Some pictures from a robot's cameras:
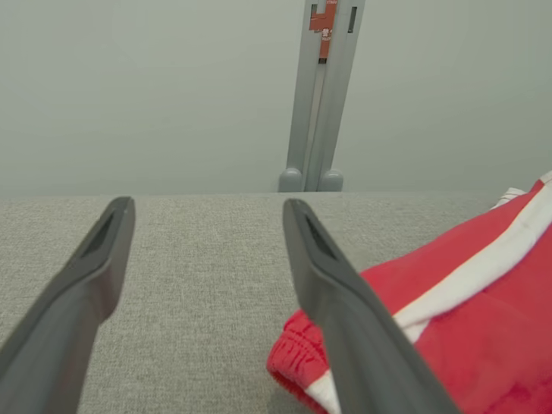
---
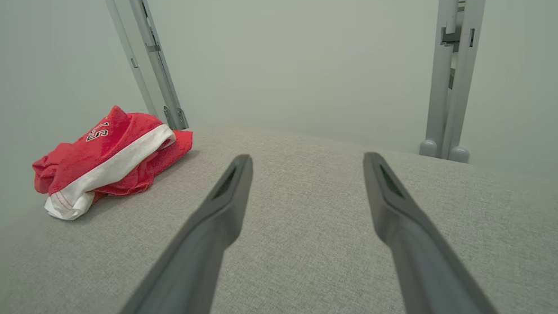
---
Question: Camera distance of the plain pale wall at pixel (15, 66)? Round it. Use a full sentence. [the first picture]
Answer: In camera coordinates, the plain pale wall at pixel (15, 66) has a depth of 0.48 meters.

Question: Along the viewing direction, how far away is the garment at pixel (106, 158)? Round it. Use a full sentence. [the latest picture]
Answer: Seen from the camera, the garment at pixel (106, 158) lies at a depth of 0.38 meters.

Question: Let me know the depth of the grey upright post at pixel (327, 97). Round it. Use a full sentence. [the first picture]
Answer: The camera is separated from the grey upright post at pixel (327, 97) by 0.61 meters.

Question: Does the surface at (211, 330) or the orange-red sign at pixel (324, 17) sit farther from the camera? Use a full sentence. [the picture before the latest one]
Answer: Of the pair the surface at (211, 330) and the orange-red sign at pixel (324, 17), the one farther out is the orange-red sign at pixel (324, 17).

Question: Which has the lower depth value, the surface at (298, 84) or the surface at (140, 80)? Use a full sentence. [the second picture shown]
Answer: Weighing the surface at (298, 84) against the surface at (140, 80) for camera distance, the nearer is the surface at (298, 84).

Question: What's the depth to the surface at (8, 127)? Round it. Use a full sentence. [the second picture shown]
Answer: The estimated depth of the surface at (8, 127) from the camera is 0.82 meters.

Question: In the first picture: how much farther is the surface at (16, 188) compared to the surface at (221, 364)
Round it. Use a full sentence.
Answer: With the surface at (221, 364) set to zero depth, the surface at (16, 188) sits at 0.40 meters.

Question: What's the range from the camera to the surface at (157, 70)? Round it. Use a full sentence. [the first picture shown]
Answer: Relative to the camera, the surface at (157, 70) sits at a depth of 0.53 meters.

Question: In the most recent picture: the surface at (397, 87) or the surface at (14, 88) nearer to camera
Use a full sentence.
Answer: Comparing how far the surface at (397, 87) and the surface at (14, 88) are from the camera, the nearer is the surface at (397, 87).

